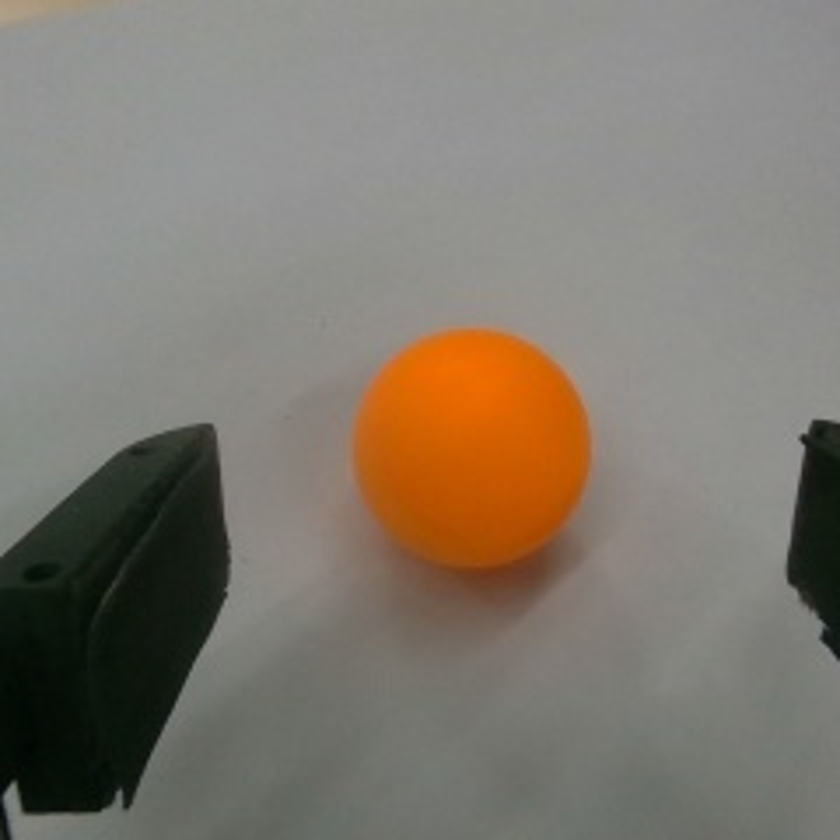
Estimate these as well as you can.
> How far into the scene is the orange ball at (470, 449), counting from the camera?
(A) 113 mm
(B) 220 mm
(A) 113 mm
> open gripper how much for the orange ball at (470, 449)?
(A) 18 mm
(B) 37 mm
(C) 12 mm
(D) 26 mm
(B) 37 mm
